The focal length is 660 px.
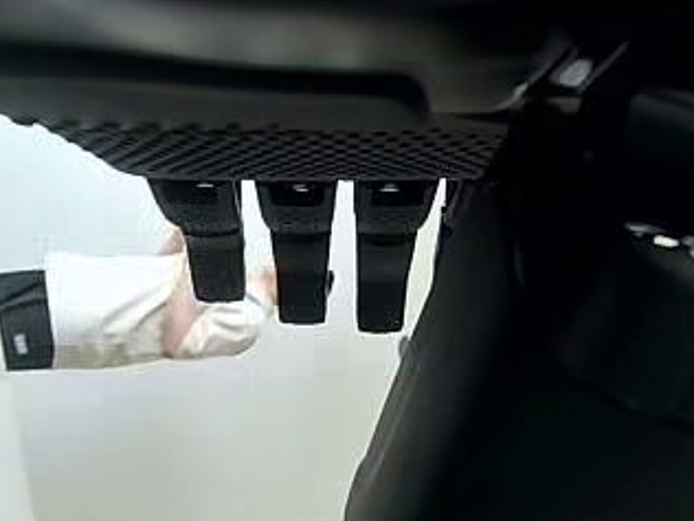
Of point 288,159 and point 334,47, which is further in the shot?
point 288,159

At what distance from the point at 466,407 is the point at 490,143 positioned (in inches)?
1.28

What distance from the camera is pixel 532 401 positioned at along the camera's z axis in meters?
0.066

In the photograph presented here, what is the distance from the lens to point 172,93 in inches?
2.54

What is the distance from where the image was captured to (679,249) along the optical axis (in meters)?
0.062

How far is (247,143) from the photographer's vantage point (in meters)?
0.081

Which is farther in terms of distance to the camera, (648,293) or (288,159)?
(288,159)

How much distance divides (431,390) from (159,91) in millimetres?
42

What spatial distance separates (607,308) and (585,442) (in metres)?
0.015

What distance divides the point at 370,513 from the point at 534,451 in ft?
0.089

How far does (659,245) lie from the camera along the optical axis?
2.48 inches

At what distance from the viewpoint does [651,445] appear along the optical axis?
66mm

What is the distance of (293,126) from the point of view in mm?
74

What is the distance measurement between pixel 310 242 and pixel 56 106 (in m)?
0.102

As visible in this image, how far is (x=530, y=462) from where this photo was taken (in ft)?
0.224

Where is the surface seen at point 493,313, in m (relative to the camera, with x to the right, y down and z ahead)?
(0.015, 0.005, 0.068)

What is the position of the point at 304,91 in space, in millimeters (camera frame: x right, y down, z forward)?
(-4, -16, 64)

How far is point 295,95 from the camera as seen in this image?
0.213ft

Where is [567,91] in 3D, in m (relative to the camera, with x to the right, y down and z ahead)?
(0.022, -0.017, 0.068)
